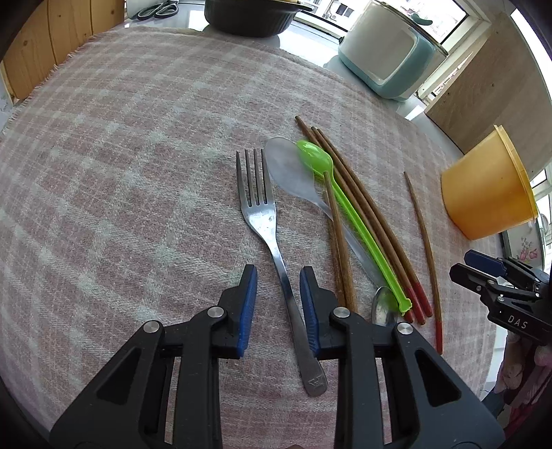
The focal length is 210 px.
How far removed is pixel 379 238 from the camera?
0.557ft

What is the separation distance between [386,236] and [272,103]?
16.4 cm

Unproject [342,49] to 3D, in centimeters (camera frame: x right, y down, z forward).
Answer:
(11.5, -29.8, 27.6)

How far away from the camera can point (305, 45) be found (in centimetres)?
28.4

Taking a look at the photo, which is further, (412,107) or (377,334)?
(412,107)

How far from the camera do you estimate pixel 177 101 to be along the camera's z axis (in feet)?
0.510

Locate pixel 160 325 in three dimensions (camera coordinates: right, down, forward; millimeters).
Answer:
(-45, 42, 66)

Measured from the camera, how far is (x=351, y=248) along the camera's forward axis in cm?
15.8

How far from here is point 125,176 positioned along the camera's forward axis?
120 mm

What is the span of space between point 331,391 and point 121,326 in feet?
0.487

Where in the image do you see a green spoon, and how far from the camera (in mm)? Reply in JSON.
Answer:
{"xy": [358, 227], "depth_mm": 159}

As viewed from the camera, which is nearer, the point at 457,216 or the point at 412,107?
the point at 457,216

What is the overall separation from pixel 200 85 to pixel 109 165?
115 millimetres

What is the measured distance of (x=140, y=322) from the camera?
0.312 ft

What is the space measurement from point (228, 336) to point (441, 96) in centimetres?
55.1

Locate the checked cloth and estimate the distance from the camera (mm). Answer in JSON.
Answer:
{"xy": [120, 165], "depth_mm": 121}

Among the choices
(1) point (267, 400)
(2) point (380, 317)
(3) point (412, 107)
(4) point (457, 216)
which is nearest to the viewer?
(1) point (267, 400)

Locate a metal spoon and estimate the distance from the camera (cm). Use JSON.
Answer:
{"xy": [383, 307], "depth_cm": 14.3}

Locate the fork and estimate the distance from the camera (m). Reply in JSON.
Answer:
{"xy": [272, 241], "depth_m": 0.138}

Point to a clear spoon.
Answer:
(289,172)

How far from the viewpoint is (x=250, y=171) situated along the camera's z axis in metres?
0.151

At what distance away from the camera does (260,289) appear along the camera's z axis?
12.7 centimetres
